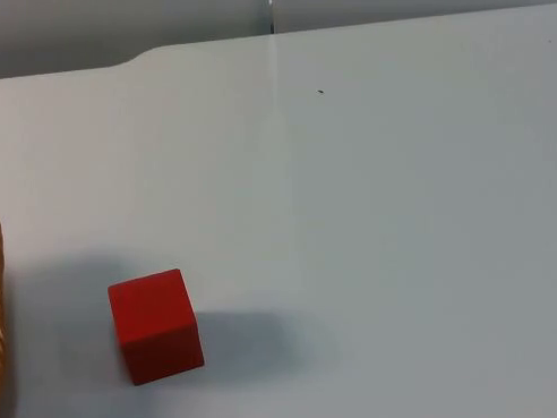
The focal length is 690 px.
Q: The red cube @ column 156, row 329 less wide than 10 cm? (Y/N)
A: Y
Q: Find the distance between the red cube @ column 156, row 329 and the camera.
A: roughly 43.1 cm
Q: How long is the red cube @ column 156, row 329, measured along its longest visible side?
A: roughly 6.8 cm
